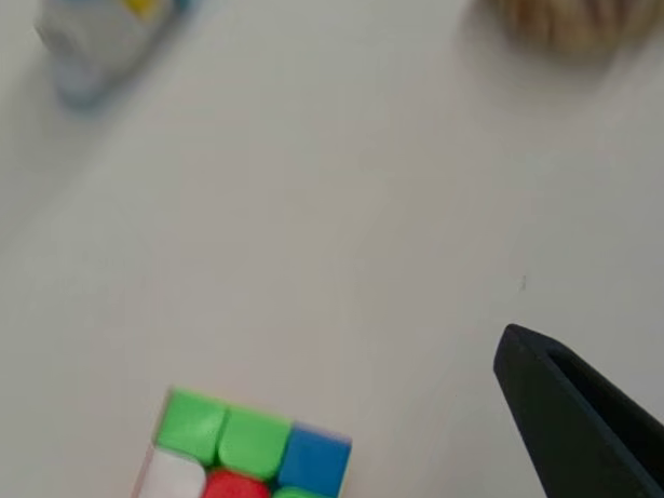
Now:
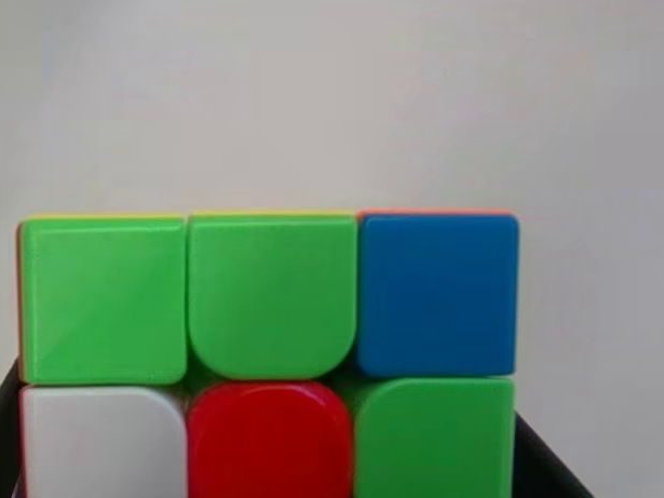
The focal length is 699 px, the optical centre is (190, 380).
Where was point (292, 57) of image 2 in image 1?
[191, 224]
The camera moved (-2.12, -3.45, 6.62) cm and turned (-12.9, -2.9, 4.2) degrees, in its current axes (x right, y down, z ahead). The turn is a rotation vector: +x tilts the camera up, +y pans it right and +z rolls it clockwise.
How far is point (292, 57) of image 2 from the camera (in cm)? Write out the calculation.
In image 1: (191, 224)
Lens distortion: small
Corrected for the turn = (191, 224) rotated by (12.9, 2.9, -4.2) degrees = (210, 46)
Disparity in x = 210 - 292 = -82 px
Pixels from centre = 210 - 190 = 20 px
Depth = (focal length * move right - pixels from centre * move ahead) / disparity = (699 * (-2.12) - 20 * 6.62) / (-82) = (-1481.88 - 132.4) / (-82) = -1614.28 / (-82) = 19.7 cm
